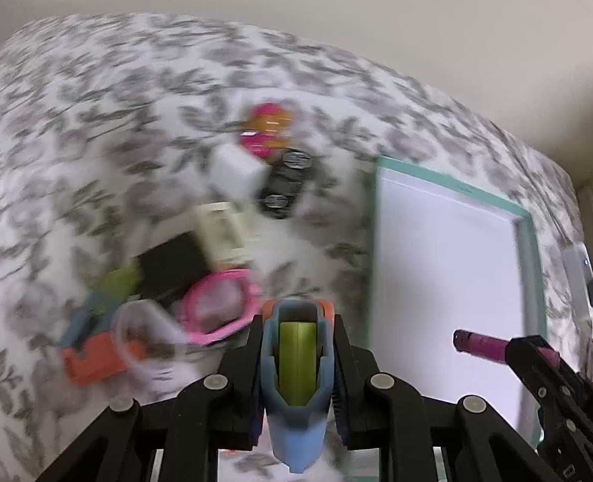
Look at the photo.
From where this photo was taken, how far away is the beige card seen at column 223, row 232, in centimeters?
about 23.6 cm

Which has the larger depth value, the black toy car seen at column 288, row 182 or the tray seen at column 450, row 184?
the tray

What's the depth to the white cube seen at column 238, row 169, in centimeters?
about 24.4 cm

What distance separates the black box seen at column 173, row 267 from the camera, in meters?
about 0.216 m

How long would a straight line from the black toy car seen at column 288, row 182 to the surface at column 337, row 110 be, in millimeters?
about 143 mm

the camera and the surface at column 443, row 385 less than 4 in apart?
no

